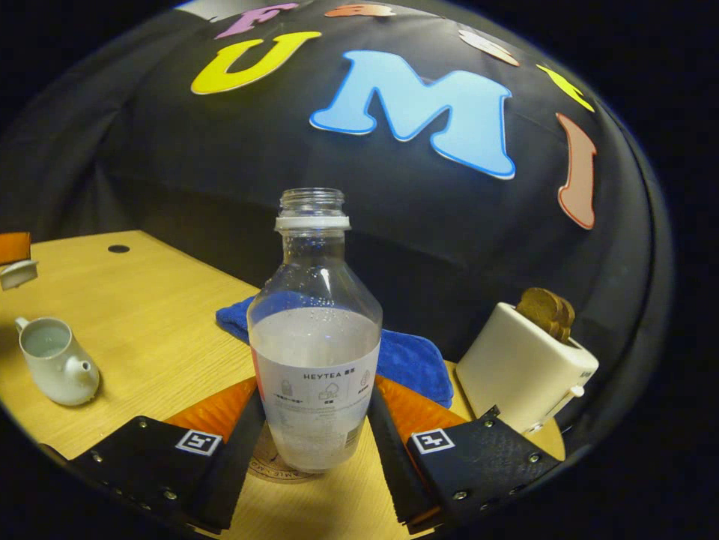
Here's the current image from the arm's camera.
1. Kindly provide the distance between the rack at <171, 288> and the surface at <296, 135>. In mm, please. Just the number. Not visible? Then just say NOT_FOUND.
NOT_FOUND
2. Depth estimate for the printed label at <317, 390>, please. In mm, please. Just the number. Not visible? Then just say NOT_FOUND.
79
